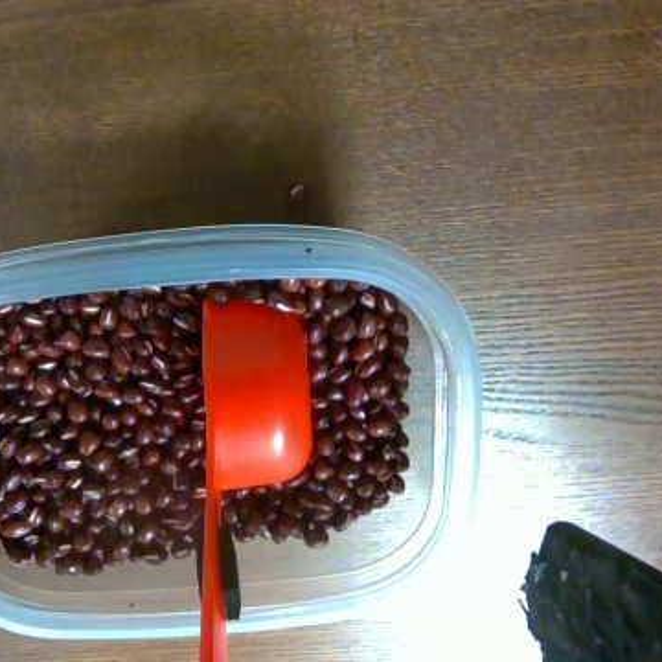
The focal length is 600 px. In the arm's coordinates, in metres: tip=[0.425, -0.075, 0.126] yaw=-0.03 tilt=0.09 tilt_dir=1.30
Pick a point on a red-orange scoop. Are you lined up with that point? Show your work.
Red-orange scoop: pixel (252, 337)
Going straight down, the gripper lands at: (249, 375)
Gap right in the picture ≈ 0.001 m
Gap up in the picture ≈ 0.008 m
Picture right, in the arm's axes = (cos(yaw), sin(yaw)) = (cos(-0.03), sin(-0.03)) = (1.000, -0.030)
Picture up, in the arm's axes = (-sin(yaw), cos(yaw)) = (0.030, 1.000)
Move = gap right × picture right + gap up × picture up = 0.001 × (1.000, -0.030) + 0.008 × (0.030, 1.000) = (0.001, 0.008) m
Goal = tip + move = (0.425, -0.075) + (0.001, 0.008) = (0.426, -0.067) m
Distance to move = √(0.001² + 0.008²) = 0.008 m
Lined up (within 0.02 m)? 0.008 < 0.02, so yes
